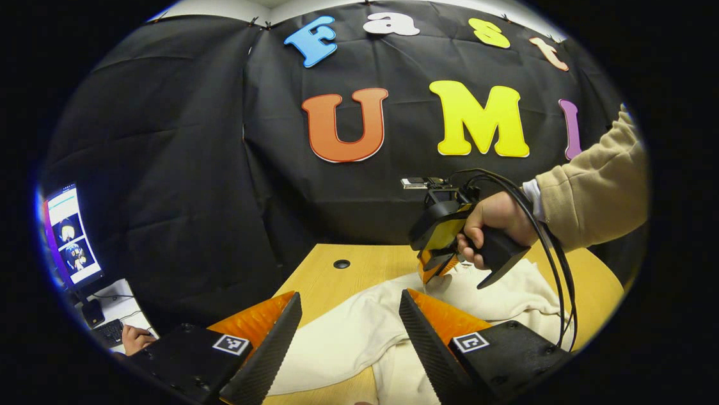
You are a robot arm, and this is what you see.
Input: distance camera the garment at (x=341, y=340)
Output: 295 millimetres, roughly.
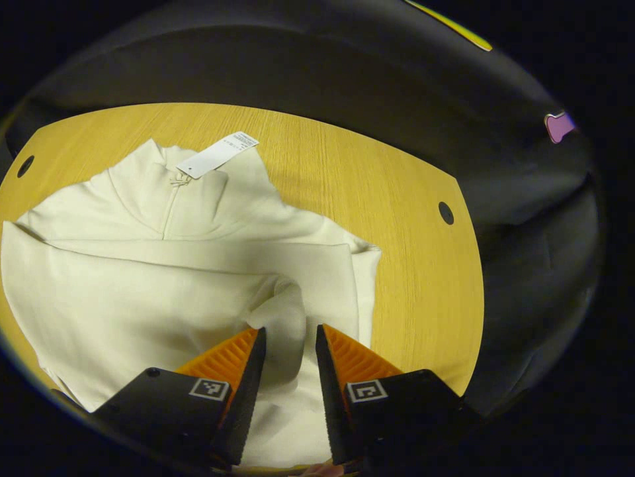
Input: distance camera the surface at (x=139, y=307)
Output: 137 millimetres, roughly.
